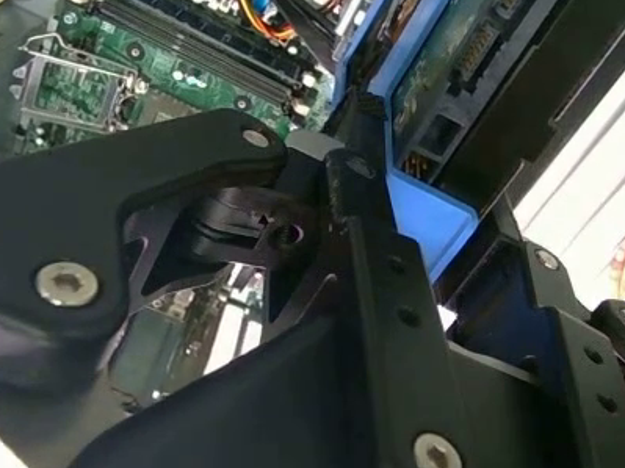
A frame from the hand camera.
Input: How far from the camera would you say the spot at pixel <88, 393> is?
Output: Somewhere near 74 millimetres.
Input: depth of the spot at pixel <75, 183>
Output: Estimated at 85 millimetres.
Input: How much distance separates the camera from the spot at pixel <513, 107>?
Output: The spot at pixel <513, 107> sits about 111 millimetres away.
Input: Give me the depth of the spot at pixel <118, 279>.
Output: I'd estimate 75 millimetres.
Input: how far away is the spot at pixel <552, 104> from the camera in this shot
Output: 108 millimetres.
